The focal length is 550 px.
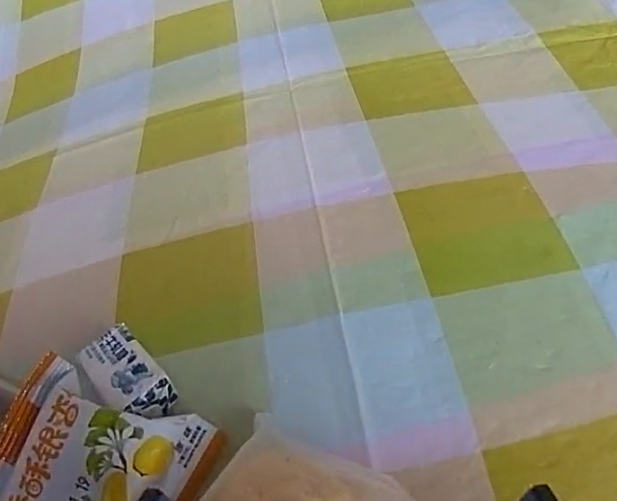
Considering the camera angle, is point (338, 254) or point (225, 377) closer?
point (225, 377)

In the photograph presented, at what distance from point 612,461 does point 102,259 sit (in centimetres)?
20.3

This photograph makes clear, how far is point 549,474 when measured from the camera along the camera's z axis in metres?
0.131

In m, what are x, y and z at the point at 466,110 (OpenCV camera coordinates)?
(0.073, -0.068, 0.251)

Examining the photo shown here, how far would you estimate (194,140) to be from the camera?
0.887ft

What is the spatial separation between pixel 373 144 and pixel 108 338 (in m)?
0.139

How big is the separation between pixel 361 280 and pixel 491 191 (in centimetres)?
6.7

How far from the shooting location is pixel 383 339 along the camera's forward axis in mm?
171

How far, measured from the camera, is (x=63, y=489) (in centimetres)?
12.4

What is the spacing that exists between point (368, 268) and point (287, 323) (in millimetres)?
35

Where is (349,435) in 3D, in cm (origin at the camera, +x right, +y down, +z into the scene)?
(1.2, 5.2, 15.1)

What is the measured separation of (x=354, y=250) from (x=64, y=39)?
1.007 ft

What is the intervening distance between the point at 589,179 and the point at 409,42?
0.140 metres

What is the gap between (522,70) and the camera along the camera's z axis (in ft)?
0.878

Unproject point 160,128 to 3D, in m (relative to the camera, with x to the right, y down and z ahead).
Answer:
(-0.079, -0.067, 0.286)

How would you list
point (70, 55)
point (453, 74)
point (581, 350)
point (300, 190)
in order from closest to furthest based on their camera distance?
point (581, 350), point (300, 190), point (453, 74), point (70, 55)

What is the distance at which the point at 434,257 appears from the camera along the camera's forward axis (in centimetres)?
19.1

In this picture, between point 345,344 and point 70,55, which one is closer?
point 345,344

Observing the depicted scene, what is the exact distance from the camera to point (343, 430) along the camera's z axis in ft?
0.498

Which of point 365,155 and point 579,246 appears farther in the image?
point 365,155

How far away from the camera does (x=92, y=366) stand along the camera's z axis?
0.165m

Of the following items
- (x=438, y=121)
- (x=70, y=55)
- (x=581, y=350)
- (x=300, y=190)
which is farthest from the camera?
(x=70, y=55)

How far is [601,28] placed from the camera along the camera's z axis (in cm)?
27.6
